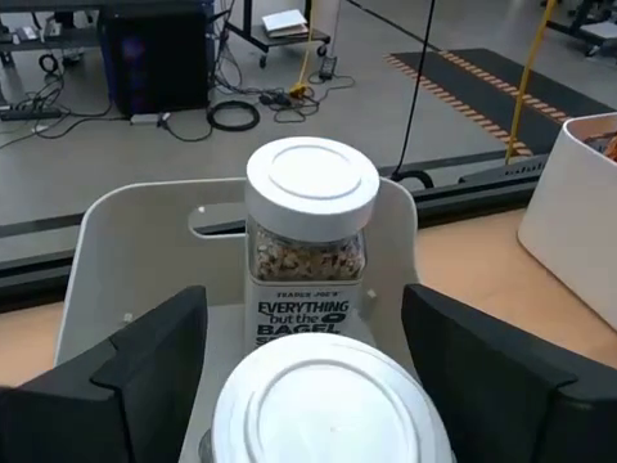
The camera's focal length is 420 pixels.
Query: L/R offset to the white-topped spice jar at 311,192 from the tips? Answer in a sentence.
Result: The left/right gap between the gripper fingers and the white-topped spice jar at 311,192 measures 0.5 centimetres to the right.
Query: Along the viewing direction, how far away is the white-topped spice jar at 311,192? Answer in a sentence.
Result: The camera's distance to the white-topped spice jar at 311,192 comes out to 12.9 centimetres.
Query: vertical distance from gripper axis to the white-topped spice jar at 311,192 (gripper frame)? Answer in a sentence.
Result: In the gripper frame, the vertical correction needed to align with the white-topped spice jar at 311,192 is 2.4 centimetres up.
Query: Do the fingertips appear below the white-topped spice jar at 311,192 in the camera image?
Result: Yes.
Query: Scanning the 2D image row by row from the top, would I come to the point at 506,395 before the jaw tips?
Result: No.
